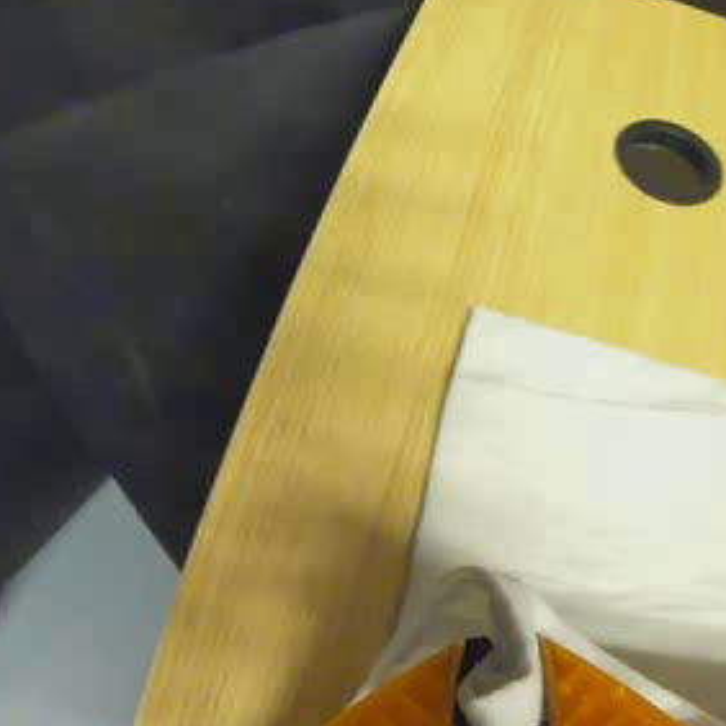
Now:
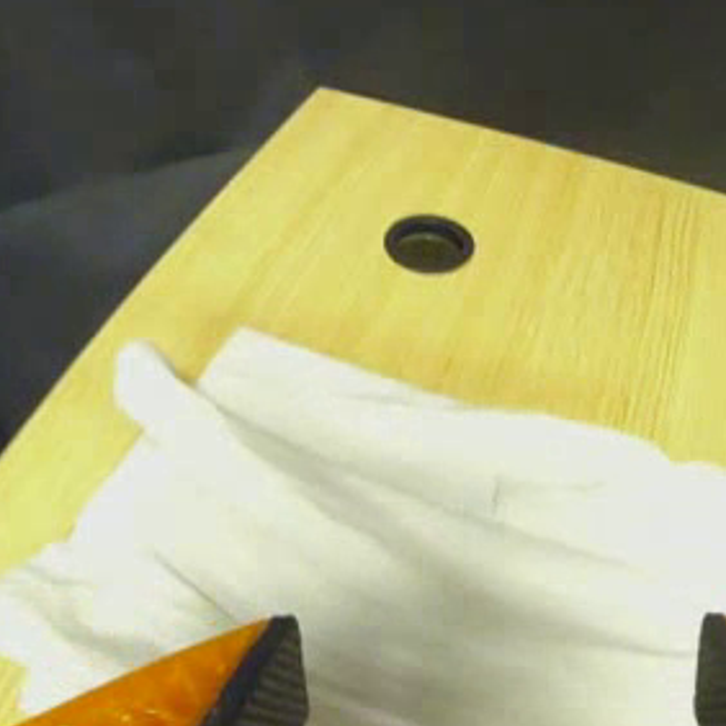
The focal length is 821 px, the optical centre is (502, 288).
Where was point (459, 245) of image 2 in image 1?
[701, 165]
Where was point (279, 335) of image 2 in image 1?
[531, 313]
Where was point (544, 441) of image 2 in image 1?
out of view
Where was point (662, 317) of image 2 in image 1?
out of view
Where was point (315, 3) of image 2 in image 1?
out of view
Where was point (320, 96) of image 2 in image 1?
out of view
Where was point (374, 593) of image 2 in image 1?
out of view
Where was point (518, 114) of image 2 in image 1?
out of view
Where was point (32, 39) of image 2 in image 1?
out of view
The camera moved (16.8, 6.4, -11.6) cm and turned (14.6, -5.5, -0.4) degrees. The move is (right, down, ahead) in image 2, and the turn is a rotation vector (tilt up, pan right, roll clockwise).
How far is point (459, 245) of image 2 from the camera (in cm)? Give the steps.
Same point in image 1: (701, 165)
Lens distortion: too large to triangulate
Depth ≈ 51.6 cm
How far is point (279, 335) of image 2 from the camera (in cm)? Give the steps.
Same point in image 1: (531, 313)
Lens distortion: too large to triangulate
Depth ≈ 44.0 cm
